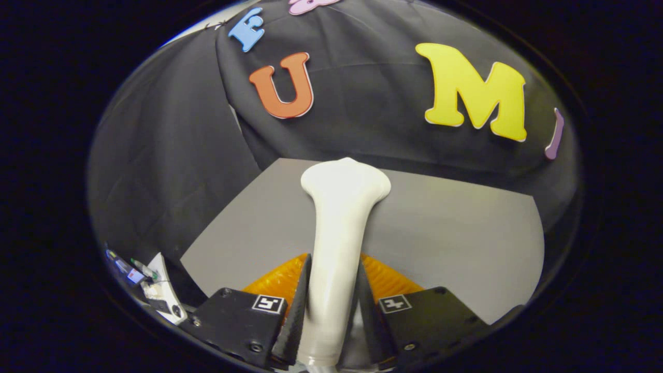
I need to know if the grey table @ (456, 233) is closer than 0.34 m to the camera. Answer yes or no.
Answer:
Yes.
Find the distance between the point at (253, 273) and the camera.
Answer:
About 0.129 m.
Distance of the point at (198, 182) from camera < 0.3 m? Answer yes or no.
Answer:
No.
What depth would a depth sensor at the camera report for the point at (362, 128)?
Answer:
About 0.481 m.
